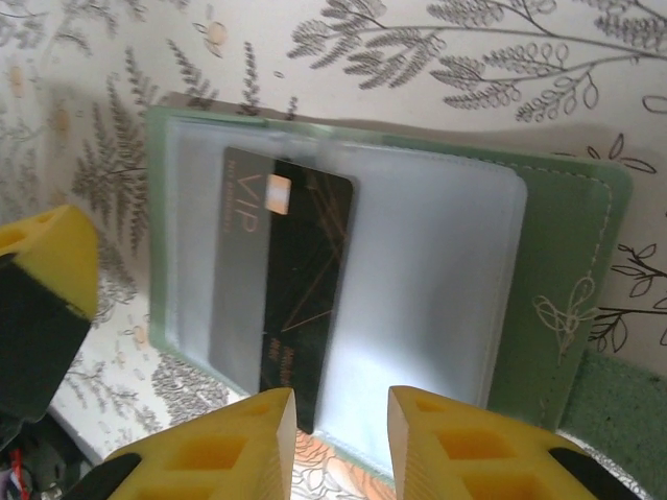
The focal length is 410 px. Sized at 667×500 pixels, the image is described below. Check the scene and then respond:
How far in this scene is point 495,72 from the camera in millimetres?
96

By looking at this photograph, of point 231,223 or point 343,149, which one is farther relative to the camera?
point 231,223

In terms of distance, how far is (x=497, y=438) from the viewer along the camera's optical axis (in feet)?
0.225

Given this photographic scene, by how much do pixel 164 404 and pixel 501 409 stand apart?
0.534 ft

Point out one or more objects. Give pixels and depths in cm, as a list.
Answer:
- pale green card holder (564, 261): 9.1 cm
- black credit card (303, 271): 12.6 cm

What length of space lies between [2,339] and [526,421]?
146 mm

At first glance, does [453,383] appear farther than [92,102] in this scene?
No

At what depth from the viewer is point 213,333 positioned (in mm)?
160

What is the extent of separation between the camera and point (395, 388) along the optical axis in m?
0.087

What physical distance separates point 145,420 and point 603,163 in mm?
228

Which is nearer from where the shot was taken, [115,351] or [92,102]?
[92,102]

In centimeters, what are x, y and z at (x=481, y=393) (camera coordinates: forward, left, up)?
(10.3, -3.8, -3.7)

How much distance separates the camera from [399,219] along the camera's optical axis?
10.8 cm

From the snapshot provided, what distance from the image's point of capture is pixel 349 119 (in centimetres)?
12.0

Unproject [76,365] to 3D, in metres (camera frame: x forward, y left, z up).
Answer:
(0.251, 0.159, -0.072)

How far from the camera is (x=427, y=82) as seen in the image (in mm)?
105

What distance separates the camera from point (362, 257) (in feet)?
0.376

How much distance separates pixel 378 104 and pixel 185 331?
0.122 meters
